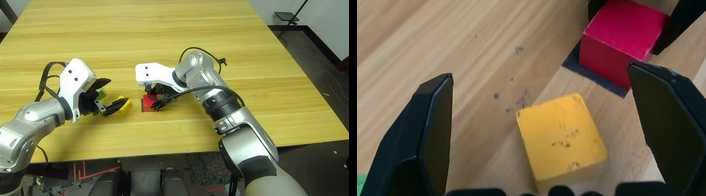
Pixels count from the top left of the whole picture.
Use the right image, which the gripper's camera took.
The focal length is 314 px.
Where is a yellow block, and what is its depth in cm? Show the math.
Position in the image: (560, 141)
Endpoints: (548, 101), (575, 178)
Span in pixels = √((575 - 548)² + (178 - 101)²) = 82 px
True span ≈ 4.3 cm
Distance from the camera = focal length · true span / span in pixels = 314 · 4.3 / 82 = 16.5 cm
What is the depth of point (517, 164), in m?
0.198
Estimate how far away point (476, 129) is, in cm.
21.4
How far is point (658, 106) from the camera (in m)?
0.102
